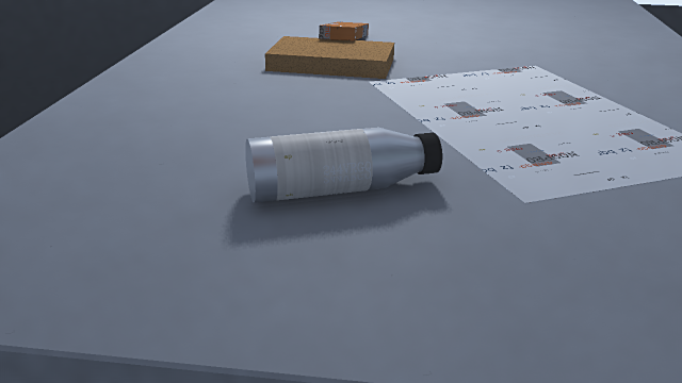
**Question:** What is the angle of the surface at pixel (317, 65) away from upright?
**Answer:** about 0°

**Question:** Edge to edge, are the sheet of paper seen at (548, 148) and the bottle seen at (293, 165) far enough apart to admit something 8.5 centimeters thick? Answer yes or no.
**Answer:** no

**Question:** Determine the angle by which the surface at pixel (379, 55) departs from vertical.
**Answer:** about 89°

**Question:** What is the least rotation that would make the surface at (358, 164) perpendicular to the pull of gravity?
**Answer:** about 73°

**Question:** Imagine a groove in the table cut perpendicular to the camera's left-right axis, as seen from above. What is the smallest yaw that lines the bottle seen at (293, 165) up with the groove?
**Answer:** about 74°

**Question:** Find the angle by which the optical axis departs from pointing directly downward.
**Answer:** about 63°

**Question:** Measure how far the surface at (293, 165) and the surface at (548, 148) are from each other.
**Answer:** about 23.6 centimeters

